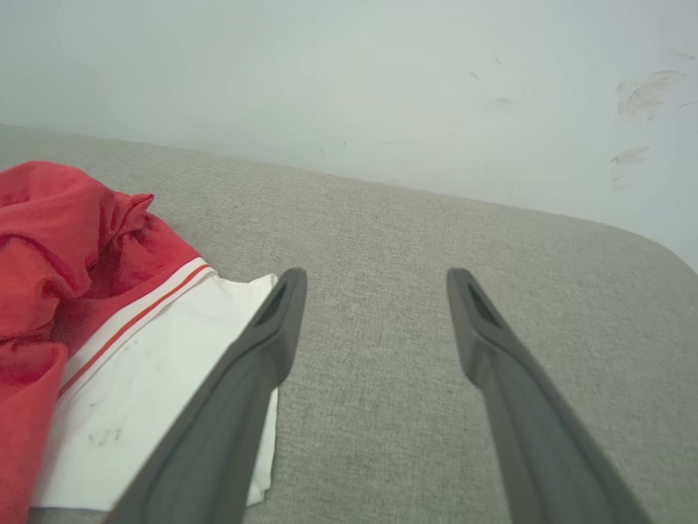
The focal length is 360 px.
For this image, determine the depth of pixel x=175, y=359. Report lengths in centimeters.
Its depth is about 20.6 cm.

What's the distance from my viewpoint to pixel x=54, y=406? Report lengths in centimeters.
I'd estimate 18.7 cm.

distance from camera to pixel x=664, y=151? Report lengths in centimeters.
Approximately 48.6 cm.

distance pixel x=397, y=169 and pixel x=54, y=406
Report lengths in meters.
Looks like 0.525 m.

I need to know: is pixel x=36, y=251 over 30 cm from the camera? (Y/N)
N.

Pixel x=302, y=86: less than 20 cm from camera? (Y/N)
N.

